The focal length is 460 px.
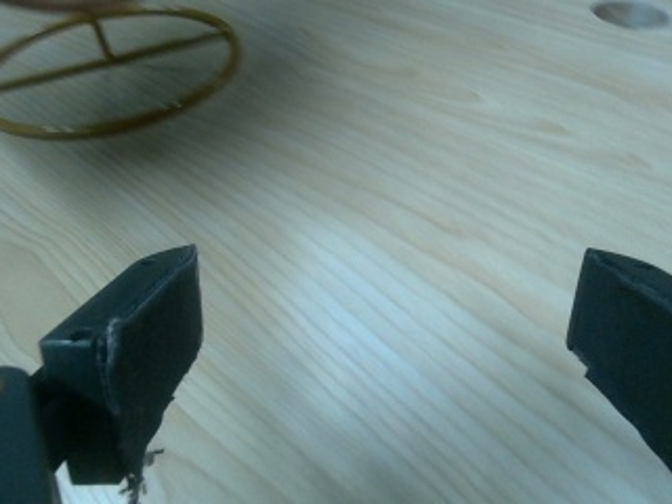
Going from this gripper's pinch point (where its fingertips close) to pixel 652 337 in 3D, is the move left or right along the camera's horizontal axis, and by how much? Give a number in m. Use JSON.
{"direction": "right", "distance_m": 0.041}

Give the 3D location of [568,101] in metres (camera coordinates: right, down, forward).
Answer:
(0.127, -0.082, 0.248)

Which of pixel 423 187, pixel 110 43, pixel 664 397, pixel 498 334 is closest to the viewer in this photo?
pixel 664 397

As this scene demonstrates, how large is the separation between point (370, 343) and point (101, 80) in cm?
23.7

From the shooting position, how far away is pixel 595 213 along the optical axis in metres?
0.19

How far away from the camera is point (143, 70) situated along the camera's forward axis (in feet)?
0.93

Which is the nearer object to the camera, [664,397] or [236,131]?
[664,397]

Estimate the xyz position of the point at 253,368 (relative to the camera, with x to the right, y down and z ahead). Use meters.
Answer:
(-0.026, 0.037, 0.146)

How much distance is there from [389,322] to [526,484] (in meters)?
0.06

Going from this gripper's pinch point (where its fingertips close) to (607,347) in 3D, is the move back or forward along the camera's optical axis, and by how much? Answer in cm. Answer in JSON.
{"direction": "back", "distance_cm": 3.0}

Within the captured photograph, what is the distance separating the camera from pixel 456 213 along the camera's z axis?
0.629ft

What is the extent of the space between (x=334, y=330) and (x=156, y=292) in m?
0.09

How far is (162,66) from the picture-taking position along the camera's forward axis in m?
0.29

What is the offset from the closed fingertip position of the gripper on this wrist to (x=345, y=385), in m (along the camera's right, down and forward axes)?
(-0.007, 0.035, 0.030)

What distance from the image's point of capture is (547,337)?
0.498 ft

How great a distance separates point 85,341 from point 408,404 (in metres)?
0.10

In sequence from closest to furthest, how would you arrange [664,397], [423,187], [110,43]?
[664,397] → [423,187] → [110,43]

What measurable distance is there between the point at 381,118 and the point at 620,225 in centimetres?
12.4

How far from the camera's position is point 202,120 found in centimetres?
24.4

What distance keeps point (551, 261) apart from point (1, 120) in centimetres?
28.2

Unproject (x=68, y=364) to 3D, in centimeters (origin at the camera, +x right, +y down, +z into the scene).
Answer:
(-3.6, 1.5, 6.2)

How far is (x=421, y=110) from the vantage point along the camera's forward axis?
246mm

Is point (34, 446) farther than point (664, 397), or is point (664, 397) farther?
point (664, 397)

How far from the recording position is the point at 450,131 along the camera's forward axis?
0.23 metres

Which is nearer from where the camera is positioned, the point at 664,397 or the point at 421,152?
the point at 664,397

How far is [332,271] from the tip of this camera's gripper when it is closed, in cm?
6.1

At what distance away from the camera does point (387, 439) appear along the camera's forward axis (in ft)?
0.43
